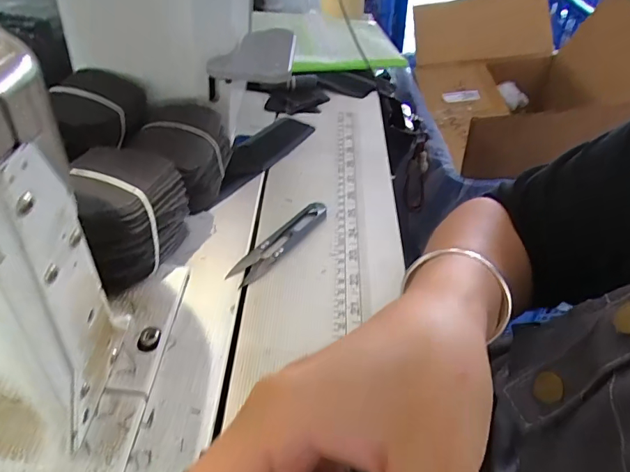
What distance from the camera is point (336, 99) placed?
521mm

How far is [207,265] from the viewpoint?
323 millimetres

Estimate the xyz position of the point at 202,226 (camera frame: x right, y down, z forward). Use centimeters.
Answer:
(-9.1, -0.8, 35.0)

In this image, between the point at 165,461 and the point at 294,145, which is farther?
the point at 294,145

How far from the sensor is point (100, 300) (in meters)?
0.219

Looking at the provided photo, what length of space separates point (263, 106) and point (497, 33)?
0.645 metres

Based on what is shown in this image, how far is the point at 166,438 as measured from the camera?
232mm

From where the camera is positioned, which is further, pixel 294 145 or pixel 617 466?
pixel 294 145

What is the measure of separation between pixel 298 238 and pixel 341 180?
0.302 ft

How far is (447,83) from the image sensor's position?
3.345 ft

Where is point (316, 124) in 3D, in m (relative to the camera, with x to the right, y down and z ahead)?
(0.002, -0.124, 0.479)

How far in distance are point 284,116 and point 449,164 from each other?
13.57 inches

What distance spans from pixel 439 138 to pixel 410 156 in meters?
0.208

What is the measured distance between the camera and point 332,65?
1.829ft

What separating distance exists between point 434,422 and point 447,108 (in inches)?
33.05

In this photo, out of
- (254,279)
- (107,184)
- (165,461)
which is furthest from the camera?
(254,279)

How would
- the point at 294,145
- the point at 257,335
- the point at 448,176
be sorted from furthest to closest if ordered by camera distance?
the point at 448,176 → the point at 294,145 → the point at 257,335

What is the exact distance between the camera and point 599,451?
18.3 cm

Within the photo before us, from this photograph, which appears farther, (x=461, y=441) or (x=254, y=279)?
(x=254, y=279)

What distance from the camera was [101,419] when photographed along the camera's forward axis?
0.226m

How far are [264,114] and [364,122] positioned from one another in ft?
0.377

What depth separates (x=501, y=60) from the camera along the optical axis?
3.250 feet

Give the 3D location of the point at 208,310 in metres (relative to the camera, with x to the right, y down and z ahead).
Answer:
(-0.072, 0.051, 0.293)
